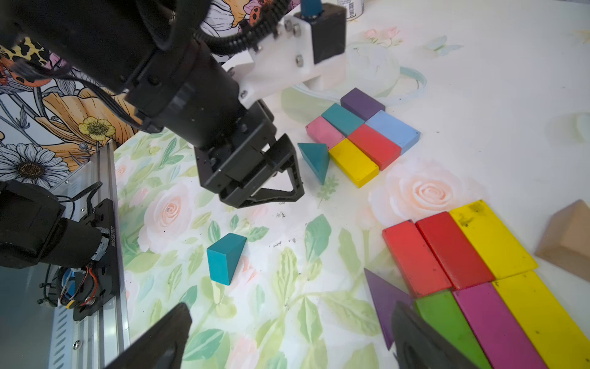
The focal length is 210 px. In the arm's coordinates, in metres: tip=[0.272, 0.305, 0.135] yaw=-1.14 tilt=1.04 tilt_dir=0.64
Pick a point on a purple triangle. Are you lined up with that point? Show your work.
Purple triangle: pixel (383, 296)
Spot straight below the gripper: (334, 318)
Error right in the picture ≈ 0.046 m
Error up in the picture ≈ 0.013 m
Picture right, in the arm's axes = (cos(yaw), sin(yaw)) = (cos(-1.14), sin(-1.14)) = (0.418, -0.909)
Picture up, in the arm's axes = (-sin(yaw), cos(yaw)) = (0.909, 0.418)
Move = error right · picture right + error up · picture up = 0.046 · (0.418, -0.909) + 0.013 · (0.909, 0.418) = (0.031, -0.036) m
Target = tip + move = (0.272, 0.305) + (0.031, -0.036) = (0.303, 0.269) m
Length of the move = √(0.031² + (-0.036)²) = 0.048 m
Lined up (within 0.02 m)? 0.048 ≥ 0.02, so no
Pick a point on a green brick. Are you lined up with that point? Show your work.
Green brick: pixel (446, 320)
Spot straight below the gripper: (334, 318)
Error right in the picture ≈ 0.087 m
Error up in the picture ≈ -0.002 m
Picture right, in the arm's axes = (cos(yaw), sin(yaw)) = (cos(-1.14), sin(-1.14)) = (0.418, -0.909)
Picture up, in the arm's axes = (-sin(yaw), cos(yaw)) = (0.909, 0.418)
Move = error right · picture right + error up · picture up = 0.087 · (0.418, -0.909) + (-0.002) · (0.909, 0.418) = (0.035, -0.080) m
Target = tip + move = (0.272, 0.305) + (0.035, -0.080) = (0.307, 0.225) m
Length of the move = √(0.035² + (-0.080)²) = 0.087 m
Lined up (within 0.02 m)? 0.087 ≥ 0.02, so no
